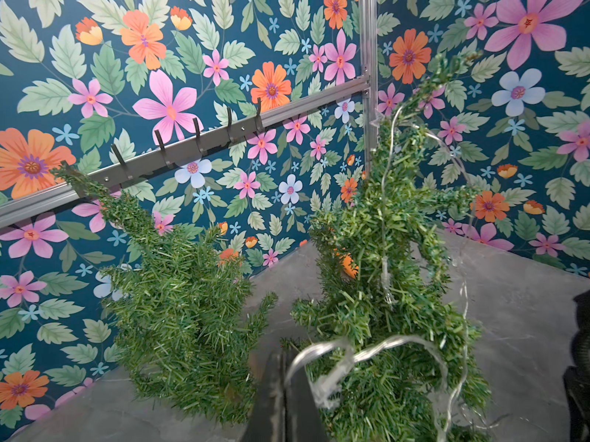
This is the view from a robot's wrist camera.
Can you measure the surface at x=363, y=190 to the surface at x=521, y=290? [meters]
It's about 0.570m.
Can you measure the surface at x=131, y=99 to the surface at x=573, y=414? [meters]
It's about 0.759m.
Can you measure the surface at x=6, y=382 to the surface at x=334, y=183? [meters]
It's about 0.920m.
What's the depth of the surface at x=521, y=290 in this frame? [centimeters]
I'd say 54.9cm.
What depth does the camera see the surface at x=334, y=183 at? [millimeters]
It's 863mm away.
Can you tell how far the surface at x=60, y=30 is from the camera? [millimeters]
I'd say 386mm.
